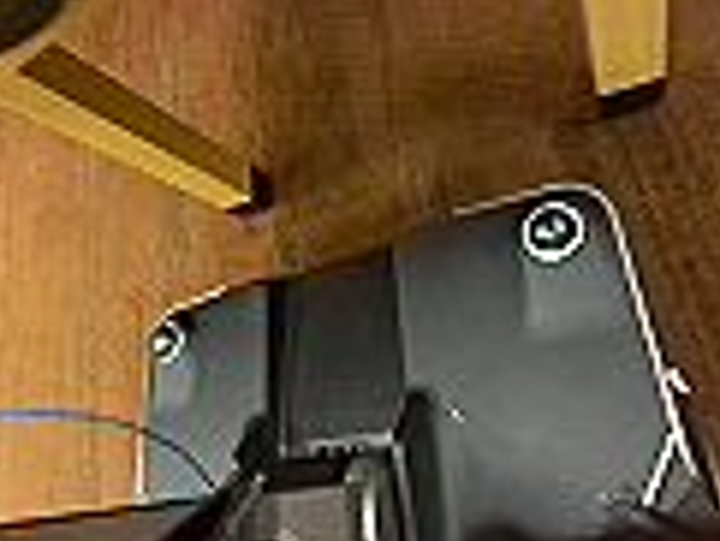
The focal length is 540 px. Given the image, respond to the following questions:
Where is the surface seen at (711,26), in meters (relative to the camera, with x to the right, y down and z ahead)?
(0.474, -0.331, 0.742)

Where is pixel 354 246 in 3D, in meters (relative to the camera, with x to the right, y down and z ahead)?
(-0.011, -0.042, 0.958)

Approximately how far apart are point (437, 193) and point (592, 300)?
45.3 centimetres

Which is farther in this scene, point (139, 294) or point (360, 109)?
point (139, 294)

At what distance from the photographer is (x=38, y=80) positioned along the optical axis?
26.53 inches

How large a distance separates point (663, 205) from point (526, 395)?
40.3 cm

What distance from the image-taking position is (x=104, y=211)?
137.6 centimetres

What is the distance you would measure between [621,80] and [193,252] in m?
0.867

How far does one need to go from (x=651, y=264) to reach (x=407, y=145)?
0.434 metres

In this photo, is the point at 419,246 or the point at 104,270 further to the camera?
the point at 104,270

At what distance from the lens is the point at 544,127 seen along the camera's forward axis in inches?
32.82

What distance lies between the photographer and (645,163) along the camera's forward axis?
2.459 ft

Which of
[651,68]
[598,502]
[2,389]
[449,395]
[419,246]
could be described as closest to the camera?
[598,502]

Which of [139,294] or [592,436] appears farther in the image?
[139,294]

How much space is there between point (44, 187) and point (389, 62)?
3.684 ft

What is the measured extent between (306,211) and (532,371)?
635mm

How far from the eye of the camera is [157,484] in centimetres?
68.0

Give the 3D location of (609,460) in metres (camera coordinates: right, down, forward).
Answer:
(0.203, 0.155, 0.442)

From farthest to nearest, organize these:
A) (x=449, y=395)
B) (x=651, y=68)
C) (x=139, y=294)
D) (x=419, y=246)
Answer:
(x=139, y=294) → (x=651, y=68) → (x=419, y=246) → (x=449, y=395)

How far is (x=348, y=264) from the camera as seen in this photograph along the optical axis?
2.243ft

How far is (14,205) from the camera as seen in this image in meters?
1.614

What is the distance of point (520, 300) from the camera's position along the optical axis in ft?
1.686

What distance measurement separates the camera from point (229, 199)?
1003 mm
